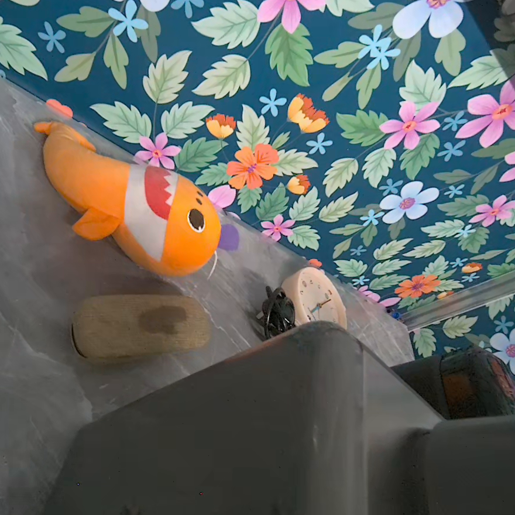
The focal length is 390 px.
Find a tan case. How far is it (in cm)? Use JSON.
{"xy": [139, 326], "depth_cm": 38.8}
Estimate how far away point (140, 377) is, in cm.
41.1
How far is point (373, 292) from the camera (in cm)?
86.8
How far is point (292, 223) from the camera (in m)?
0.677
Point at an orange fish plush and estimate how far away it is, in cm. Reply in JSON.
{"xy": [139, 205], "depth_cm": 38.9}
